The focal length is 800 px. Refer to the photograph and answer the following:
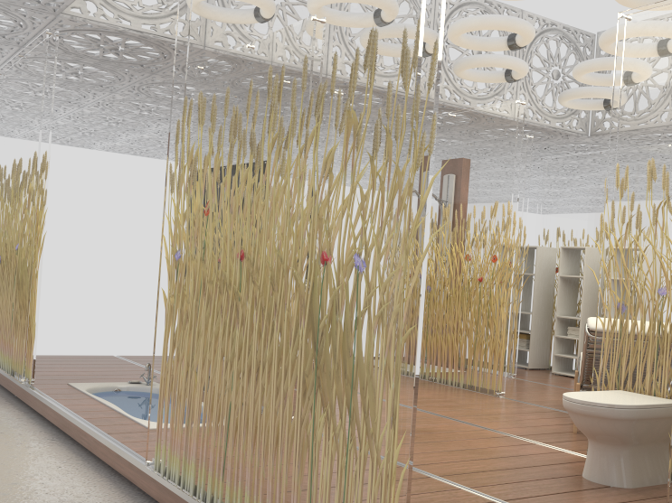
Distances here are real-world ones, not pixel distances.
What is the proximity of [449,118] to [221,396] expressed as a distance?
17.3ft

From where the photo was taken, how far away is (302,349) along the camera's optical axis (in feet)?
8.63

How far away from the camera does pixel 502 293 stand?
7.03 m

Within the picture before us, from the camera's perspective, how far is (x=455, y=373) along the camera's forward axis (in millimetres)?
7438

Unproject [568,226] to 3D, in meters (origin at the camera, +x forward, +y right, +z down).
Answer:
(9.64, 2.77, -0.30)

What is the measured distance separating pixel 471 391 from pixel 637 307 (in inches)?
116

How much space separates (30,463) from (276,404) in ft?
7.11

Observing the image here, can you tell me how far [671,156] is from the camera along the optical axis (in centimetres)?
438

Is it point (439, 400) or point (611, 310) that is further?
point (439, 400)

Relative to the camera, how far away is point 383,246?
2.31m

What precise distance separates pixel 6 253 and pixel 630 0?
5.11 meters

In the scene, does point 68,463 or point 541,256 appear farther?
point 541,256

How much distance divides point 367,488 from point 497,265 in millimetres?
5028

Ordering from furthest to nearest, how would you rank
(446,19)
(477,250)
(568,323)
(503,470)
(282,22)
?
(568,323) > (446,19) > (477,250) > (503,470) > (282,22)

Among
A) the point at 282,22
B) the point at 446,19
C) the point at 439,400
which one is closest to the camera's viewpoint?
the point at 282,22

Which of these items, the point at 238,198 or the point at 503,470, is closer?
the point at 238,198

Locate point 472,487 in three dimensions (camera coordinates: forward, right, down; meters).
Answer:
(3.81, 0.65, 1.13)

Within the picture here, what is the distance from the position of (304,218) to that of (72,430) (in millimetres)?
2780

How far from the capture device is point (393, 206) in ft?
7.51

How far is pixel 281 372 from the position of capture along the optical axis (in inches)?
108

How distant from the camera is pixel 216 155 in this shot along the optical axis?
10.8 ft

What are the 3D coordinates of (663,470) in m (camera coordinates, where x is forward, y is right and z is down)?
(4.19, 1.71, 1.14)

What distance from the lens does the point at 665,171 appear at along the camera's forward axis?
4405 millimetres
